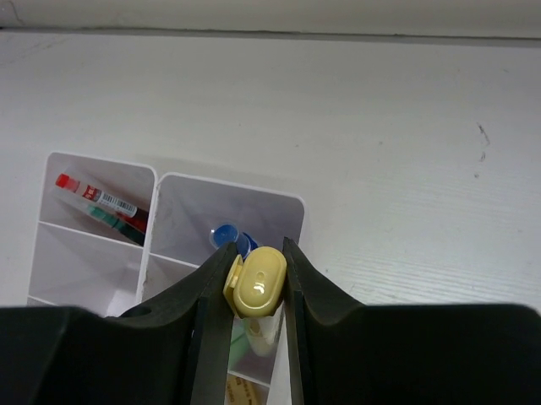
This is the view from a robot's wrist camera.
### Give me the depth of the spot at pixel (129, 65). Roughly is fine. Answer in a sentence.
The depth at the spot at pixel (129, 65) is 475 millimetres.

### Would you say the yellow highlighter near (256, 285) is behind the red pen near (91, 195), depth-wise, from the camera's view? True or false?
False

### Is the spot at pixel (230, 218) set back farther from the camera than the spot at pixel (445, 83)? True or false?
False

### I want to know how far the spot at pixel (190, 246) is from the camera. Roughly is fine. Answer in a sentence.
The spot at pixel (190, 246) appears at a camera distance of 244 millimetres.

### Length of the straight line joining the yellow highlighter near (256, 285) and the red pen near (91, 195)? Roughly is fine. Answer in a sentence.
Going straight from the yellow highlighter near (256, 285) to the red pen near (91, 195) covers 187 millimetres.

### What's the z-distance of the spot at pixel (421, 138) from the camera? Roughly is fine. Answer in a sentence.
The camera sees the spot at pixel (421, 138) at a depth of 333 millimetres.

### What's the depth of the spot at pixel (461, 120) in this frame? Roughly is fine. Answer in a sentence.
From where the picture was taken, the spot at pixel (461, 120) is about 334 millimetres away.

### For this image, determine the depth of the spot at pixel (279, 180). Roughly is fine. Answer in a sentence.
From the lens, the spot at pixel (279, 180) is about 345 millimetres away.

